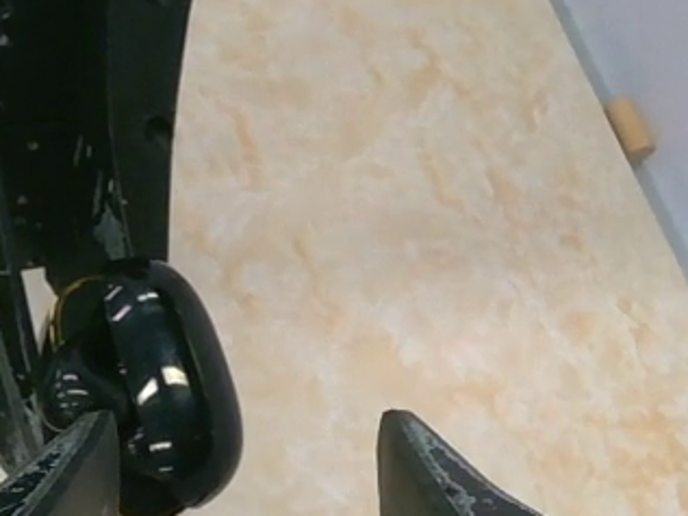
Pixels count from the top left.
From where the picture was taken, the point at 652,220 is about 78 centimeters away.
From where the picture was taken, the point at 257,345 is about 60 centimeters away.
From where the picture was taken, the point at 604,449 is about 65 centimeters away.
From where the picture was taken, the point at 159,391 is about 18 centimeters away.
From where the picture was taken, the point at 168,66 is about 22 centimeters away.
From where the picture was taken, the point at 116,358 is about 19 centimeters away.
